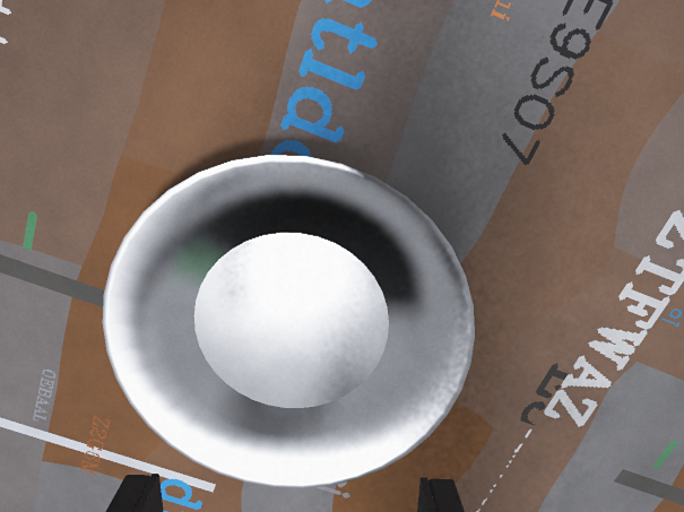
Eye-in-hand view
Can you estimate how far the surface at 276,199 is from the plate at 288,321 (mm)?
63

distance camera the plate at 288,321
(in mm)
230

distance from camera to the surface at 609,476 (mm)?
266

